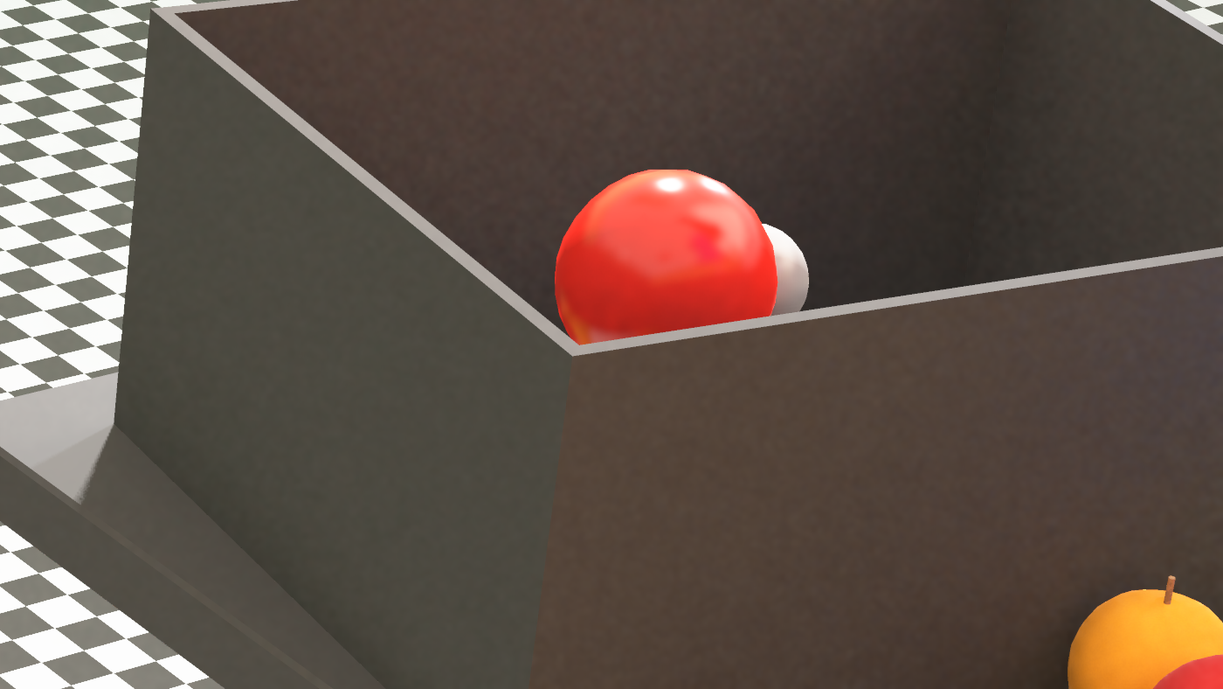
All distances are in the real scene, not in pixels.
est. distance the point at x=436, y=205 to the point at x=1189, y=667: 0.39 metres.
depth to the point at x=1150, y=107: 1.94 metres.
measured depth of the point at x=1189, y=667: 1.67 metres.
